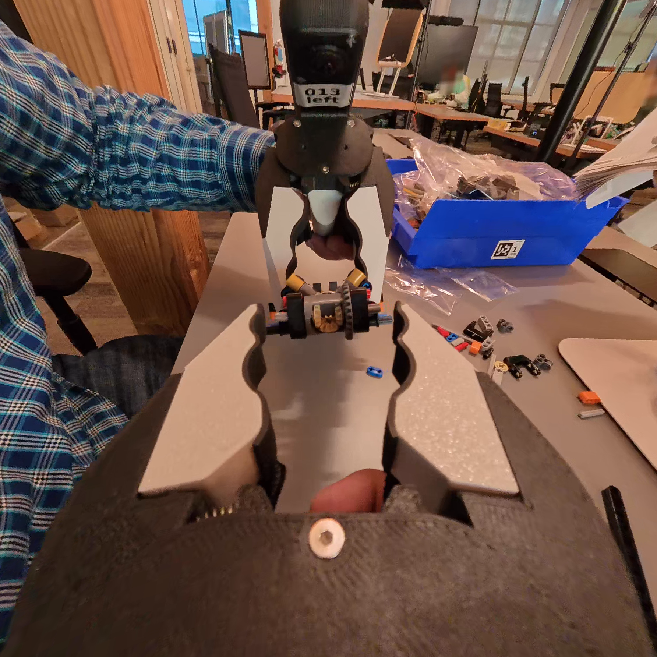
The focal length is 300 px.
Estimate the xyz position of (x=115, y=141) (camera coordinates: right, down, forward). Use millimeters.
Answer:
(-212, -186, 301)

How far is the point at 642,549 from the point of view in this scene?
17.9 centimetres

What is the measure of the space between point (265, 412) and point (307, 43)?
18.5 cm

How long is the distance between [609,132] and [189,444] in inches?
114.17

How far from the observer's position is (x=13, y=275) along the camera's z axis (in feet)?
0.67

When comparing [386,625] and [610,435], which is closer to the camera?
[386,625]

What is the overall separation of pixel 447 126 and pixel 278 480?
5.37 m

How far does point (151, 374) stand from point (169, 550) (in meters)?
0.35

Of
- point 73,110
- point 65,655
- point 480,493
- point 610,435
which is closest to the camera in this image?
point 65,655

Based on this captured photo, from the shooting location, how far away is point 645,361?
30.3cm

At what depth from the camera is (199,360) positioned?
3.71 inches

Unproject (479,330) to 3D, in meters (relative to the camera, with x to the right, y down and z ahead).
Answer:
(0.166, 0.004, 0.324)

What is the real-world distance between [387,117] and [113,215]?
179.1 cm

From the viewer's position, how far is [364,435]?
23.0 cm

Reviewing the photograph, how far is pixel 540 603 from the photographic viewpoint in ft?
0.14

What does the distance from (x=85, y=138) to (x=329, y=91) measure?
0.834 feet

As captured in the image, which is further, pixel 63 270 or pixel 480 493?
pixel 63 270

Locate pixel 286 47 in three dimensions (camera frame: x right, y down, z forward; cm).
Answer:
(-2.2, -14.9, 16.1)

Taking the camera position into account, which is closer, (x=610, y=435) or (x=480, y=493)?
(x=480, y=493)

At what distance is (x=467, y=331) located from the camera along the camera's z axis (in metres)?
0.33

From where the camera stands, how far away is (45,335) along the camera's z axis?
229mm

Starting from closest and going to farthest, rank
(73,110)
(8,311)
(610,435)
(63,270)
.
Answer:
(8,311), (610,435), (73,110), (63,270)

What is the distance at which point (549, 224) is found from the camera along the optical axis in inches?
15.97
